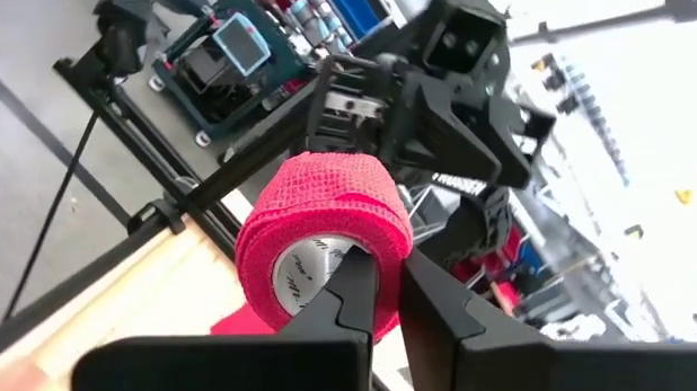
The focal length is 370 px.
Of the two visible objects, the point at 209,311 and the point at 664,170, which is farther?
the point at 664,170

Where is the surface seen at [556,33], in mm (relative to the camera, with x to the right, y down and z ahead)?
(1394, -1087, 2406)

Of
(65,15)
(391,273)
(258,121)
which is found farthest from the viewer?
(258,121)

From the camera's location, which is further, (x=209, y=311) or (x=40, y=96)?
(x=40, y=96)

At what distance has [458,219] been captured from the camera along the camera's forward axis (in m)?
0.548

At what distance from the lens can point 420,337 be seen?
0.076 m

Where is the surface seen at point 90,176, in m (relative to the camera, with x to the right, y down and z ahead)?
(-1.087, -0.081, 1.529)

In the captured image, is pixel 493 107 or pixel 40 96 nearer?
pixel 493 107

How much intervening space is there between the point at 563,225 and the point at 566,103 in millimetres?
1550

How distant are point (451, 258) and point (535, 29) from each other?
2816 millimetres

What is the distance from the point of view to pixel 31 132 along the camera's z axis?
1412mm

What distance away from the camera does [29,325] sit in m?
0.325

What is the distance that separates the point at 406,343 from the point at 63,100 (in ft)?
6.809

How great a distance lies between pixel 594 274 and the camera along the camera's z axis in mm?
4246

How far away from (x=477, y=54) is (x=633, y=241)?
17.219 ft

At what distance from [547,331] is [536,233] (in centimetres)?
179.3

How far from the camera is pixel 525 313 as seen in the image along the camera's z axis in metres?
3.991

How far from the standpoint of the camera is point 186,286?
0.501 metres

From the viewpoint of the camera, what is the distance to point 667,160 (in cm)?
341.9

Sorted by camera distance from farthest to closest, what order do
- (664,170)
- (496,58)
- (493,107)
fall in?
(664,170) > (496,58) > (493,107)

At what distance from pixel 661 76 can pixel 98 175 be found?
12.885ft

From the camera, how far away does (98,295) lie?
0.392m

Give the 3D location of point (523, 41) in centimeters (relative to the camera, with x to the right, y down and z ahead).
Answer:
(140.7, -123.9, 289.0)
